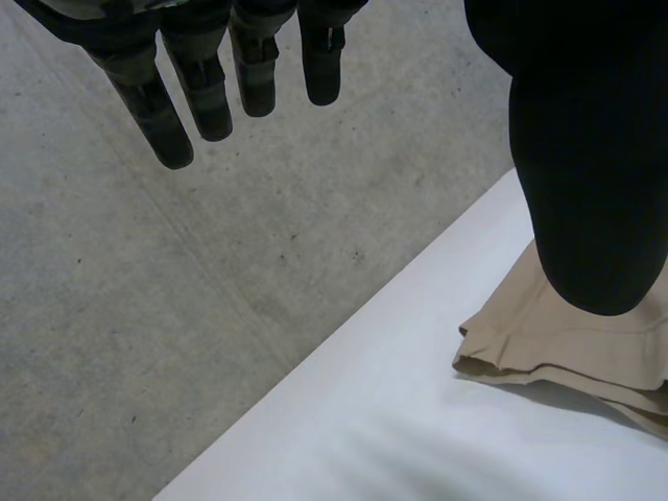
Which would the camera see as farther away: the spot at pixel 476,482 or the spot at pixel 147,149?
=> the spot at pixel 147,149
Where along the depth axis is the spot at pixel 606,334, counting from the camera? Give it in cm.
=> 27.1 cm
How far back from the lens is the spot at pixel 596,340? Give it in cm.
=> 27.1 cm
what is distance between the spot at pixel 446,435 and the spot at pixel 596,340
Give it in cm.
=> 12.0 cm
